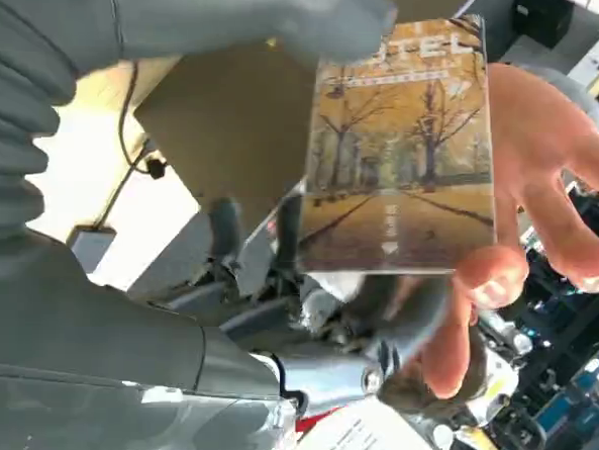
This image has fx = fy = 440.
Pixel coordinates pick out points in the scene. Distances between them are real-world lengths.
Question: Measure the straight-line distance from the spot at pixel x=107, y=160 to the spot at pixel x=205, y=116.
Answer: 6.6 in

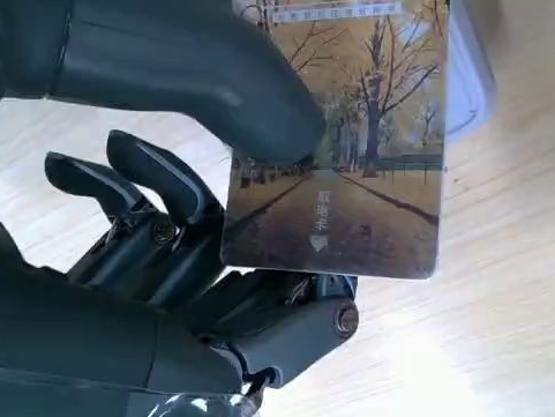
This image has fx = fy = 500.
Question: Measure the straight-line distance from the hotel card @ x=346, y=99 to the spot at pixel x=383, y=151.
Answer: 0.6 in

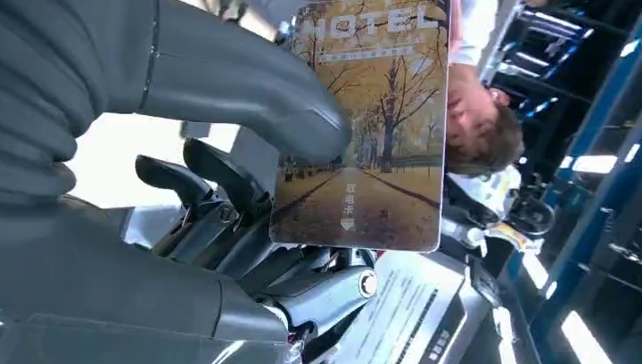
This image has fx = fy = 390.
Question: Measure the straight-line distance from the spot at pixel x=539, y=221 to the spot at pixel x=426, y=345.
Answer: 195.0 in

